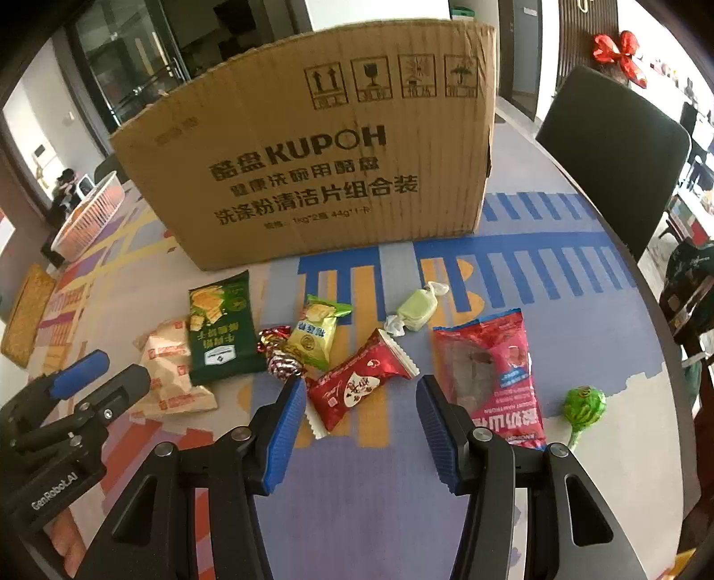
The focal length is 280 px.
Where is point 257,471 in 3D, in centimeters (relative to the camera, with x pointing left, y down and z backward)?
(2.9, 4.6, -6.3)

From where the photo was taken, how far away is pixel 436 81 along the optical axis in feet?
0.302

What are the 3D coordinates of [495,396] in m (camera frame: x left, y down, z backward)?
(-0.065, 0.044, -0.118)

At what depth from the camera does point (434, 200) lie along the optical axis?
15.9 centimetres

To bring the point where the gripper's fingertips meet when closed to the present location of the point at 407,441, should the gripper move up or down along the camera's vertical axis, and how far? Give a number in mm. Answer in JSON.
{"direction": "down", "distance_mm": 33}

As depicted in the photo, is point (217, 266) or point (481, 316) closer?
point (481, 316)

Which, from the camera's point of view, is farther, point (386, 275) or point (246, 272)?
point (246, 272)

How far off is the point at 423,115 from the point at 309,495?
20.3 centimetres

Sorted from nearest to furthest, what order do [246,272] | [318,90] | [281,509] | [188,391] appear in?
[318,90]
[281,509]
[188,391]
[246,272]

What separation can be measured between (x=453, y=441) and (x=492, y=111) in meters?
0.152

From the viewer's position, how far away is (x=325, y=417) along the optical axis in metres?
0.131

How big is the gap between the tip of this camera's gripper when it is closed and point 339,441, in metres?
0.038

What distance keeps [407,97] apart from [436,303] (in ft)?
0.375

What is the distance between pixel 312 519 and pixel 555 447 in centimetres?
12.2

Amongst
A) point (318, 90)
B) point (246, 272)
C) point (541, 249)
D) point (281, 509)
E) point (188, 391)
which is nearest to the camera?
point (318, 90)

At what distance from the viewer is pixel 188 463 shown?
0.204ft

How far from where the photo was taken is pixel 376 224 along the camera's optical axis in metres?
0.178

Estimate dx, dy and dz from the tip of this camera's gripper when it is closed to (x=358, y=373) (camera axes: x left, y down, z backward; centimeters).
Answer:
(0.3, -0.4, -0.4)

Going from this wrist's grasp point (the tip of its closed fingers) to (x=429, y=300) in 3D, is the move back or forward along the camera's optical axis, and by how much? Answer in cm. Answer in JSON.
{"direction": "forward", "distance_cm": 2.9}

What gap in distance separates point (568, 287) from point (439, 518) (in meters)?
0.170

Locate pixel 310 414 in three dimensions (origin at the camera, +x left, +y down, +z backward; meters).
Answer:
(0.026, 0.055, -0.132)

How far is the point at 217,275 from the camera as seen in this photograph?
0.213 meters

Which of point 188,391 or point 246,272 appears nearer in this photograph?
point 188,391

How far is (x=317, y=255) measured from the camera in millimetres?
204

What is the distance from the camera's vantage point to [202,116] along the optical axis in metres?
0.098

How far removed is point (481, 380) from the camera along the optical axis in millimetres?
125

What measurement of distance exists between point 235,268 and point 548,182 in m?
0.313
